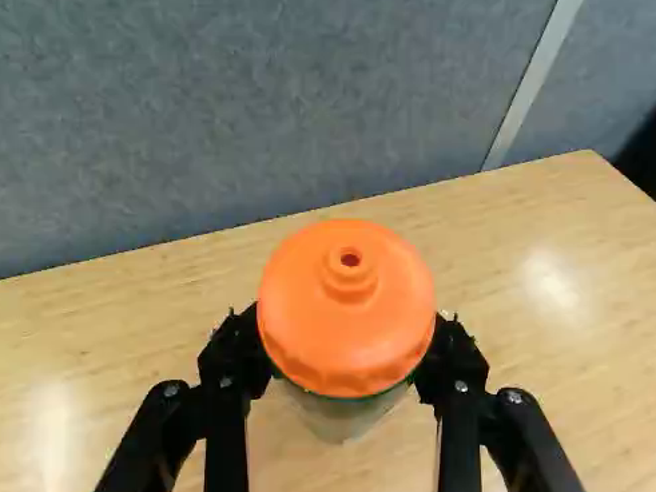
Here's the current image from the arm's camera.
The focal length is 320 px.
For this photo, is the table at (78,356) or the point at (406,146) closer to the camera?
Answer:
The table at (78,356).
The point at (303,43): more than 700 millimetres from the lens or not? Yes or no?
Answer:
No.
Judging from the image, how far is the table at (78,356) from the point at (38,39)?
Answer:
298 millimetres.
Distance between the point at (647,79) and the point at (182,424) please
Answer:
779 millimetres.
Figure out the depth difference between the point at (38,39) and the closer point at (182,424)
Answer:
144 millimetres.
Depth estimate for the point at (80,334), please.
Answer:
358 millimetres.
Can you tell if the point at (7,32) is closer to the camera than the point at (647,79)? Yes or no?
Answer:
Yes.
what's the real distance the point at (406,146) to the point at (303,43)
Answer:
208 millimetres.
